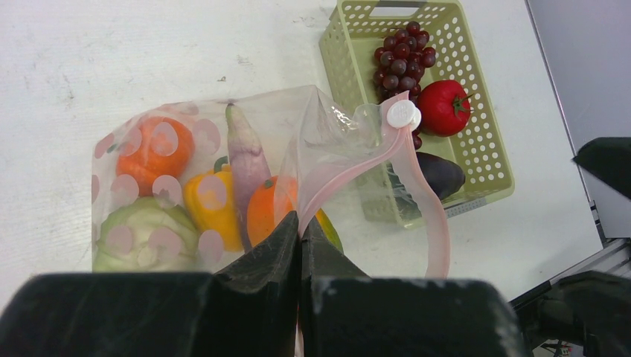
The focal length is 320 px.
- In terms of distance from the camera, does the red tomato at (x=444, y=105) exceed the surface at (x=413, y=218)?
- yep
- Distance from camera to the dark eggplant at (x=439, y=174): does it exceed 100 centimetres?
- nope
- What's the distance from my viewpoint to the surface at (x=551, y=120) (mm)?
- 637 millimetres
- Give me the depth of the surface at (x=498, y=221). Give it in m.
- 0.543 metres
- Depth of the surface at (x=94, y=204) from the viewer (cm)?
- 33.1 centimetres
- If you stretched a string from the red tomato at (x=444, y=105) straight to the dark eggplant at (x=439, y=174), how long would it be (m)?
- 0.101 metres
